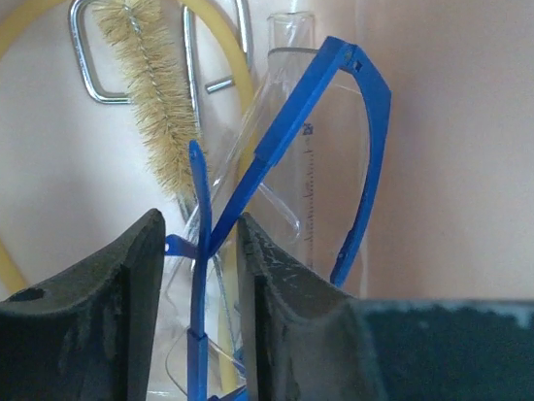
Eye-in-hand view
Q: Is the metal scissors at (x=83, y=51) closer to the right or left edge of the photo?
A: Left.
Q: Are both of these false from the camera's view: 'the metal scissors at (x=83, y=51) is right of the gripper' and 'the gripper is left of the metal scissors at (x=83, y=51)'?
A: Yes.
